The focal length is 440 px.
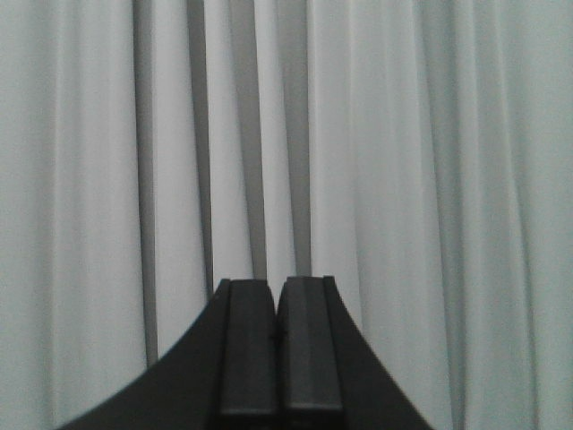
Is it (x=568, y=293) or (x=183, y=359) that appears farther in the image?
(x=568, y=293)

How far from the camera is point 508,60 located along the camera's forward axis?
73.9cm

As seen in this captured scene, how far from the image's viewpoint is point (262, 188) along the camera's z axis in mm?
717

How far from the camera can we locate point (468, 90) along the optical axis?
0.733m

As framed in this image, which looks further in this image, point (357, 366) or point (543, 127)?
point (543, 127)

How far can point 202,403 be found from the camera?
0.064 metres

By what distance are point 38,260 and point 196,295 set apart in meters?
0.267

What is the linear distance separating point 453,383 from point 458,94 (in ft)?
1.562

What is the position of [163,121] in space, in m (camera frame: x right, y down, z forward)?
(-0.177, -0.119, 0.704)

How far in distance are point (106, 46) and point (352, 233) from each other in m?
0.498

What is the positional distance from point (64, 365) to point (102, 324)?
9.8 cm

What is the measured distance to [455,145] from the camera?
742mm

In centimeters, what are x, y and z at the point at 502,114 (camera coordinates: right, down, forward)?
(37.5, -13.6, 73.3)

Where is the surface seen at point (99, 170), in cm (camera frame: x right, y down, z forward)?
(-27.9, -4.1, 71.1)

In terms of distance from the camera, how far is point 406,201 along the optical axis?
2.343 ft

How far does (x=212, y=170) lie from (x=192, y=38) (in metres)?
0.223

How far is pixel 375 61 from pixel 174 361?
2.394ft

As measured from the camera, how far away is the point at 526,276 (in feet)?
2.433

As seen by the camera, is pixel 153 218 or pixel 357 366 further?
pixel 153 218

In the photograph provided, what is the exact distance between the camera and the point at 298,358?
0.079 meters

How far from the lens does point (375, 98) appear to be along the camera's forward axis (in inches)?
28.98
